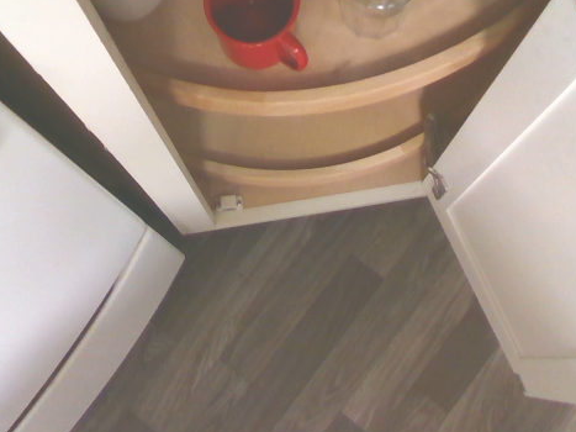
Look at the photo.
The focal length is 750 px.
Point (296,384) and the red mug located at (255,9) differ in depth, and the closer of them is the red mug located at (255,9).
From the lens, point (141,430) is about 1.21 metres away.
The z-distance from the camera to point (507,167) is 0.82 metres.
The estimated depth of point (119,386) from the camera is 1.22 metres.
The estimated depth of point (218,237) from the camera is 1.25 metres.
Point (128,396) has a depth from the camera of 1.21 metres.
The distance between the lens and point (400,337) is 1.23 metres.
